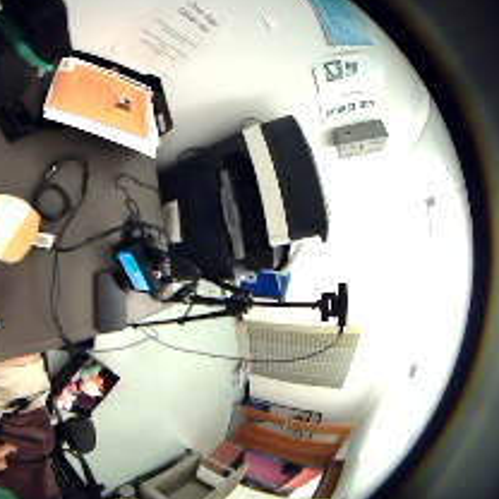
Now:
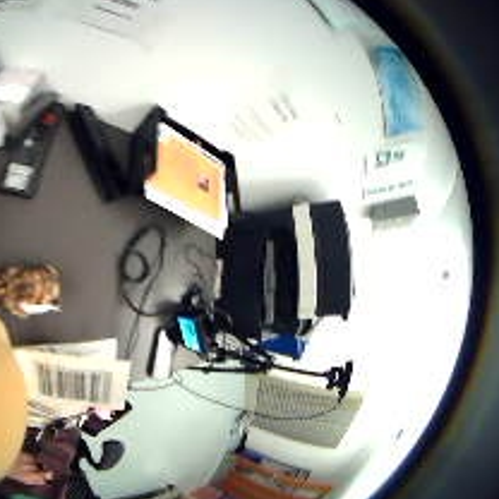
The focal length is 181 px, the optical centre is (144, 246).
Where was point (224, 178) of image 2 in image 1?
[151, 101]
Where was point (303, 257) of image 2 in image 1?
[264, 181]
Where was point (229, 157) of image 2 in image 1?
[154, 79]
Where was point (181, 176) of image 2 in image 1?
[92, 97]
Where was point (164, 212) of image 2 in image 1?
[83, 142]
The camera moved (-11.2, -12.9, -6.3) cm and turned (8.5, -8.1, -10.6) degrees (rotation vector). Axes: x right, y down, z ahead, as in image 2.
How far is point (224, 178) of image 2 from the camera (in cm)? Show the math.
Match in image 1: (151, 101)
Lens distortion: too large to triangulate
Depth ≈ 58.7 cm
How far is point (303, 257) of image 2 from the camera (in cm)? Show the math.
Match in image 1: (264, 181)
Lens distortion: too large to triangulate
Depth ≈ 61.7 cm
